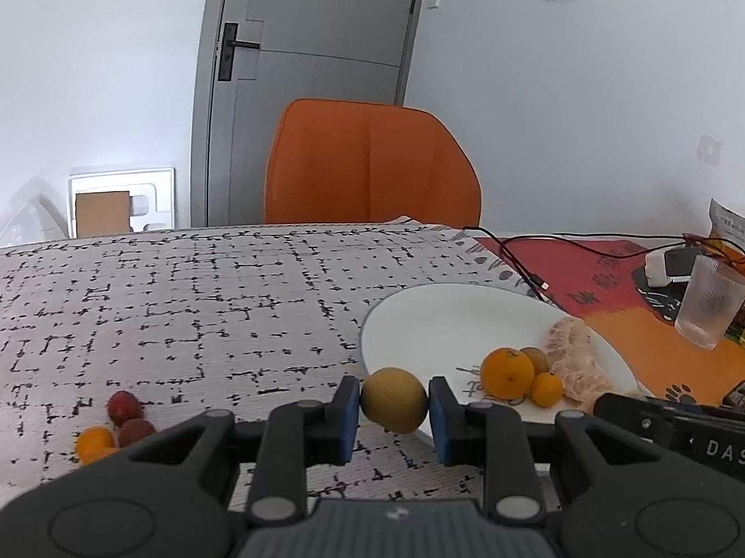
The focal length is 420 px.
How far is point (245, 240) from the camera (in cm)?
47.2
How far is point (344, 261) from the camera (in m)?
0.446
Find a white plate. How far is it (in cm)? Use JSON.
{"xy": [439, 329], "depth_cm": 33.7}
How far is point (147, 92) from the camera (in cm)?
126.2
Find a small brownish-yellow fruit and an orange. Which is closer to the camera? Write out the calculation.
Small brownish-yellow fruit: at (392, 397), depth ≈ 13.2 cm
Orange: at (507, 372), depth ≈ 27.4 cm
Depths: 13.2 < 27.4
Answer: small brownish-yellow fruit
